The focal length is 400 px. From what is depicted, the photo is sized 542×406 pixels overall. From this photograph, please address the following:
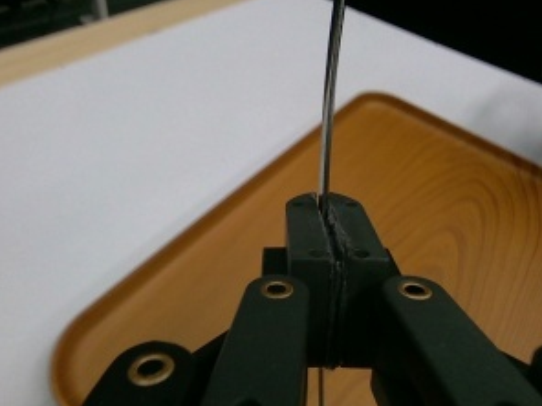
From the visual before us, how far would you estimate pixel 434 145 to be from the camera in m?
0.372

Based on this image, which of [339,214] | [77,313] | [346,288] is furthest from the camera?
[77,313]

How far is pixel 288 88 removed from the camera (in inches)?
16.20

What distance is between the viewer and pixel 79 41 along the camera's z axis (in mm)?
444

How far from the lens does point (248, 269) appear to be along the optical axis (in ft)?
0.824

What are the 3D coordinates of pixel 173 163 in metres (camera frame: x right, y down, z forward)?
(-0.076, -0.031, 0.314)

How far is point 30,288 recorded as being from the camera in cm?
22.9

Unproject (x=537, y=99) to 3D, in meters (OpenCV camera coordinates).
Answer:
(0.328, -0.128, 0.473)

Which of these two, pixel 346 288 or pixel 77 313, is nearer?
pixel 346 288

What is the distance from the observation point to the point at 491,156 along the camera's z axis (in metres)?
0.370

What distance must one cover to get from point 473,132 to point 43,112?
395 millimetres

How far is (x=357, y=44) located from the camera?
508mm

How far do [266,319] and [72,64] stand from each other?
1.334 ft

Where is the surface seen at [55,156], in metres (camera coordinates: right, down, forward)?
(-0.162, -0.035, 0.303)

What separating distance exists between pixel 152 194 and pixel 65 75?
0.583 feet

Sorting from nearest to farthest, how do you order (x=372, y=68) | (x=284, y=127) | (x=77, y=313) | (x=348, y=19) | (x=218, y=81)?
(x=77, y=313)
(x=284, y=127)
(x=218, y=81)
(x=372, y=68)
(x=348, y=19)

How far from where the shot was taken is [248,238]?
0.267 metres

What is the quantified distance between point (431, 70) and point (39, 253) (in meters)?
0.463

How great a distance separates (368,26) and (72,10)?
1.755 m

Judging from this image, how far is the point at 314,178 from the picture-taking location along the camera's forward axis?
0.318 metres

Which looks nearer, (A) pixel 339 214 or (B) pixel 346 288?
(B) pixel 346 288

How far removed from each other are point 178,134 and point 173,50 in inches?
5.79

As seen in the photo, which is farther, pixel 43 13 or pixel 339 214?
pixel 43 13
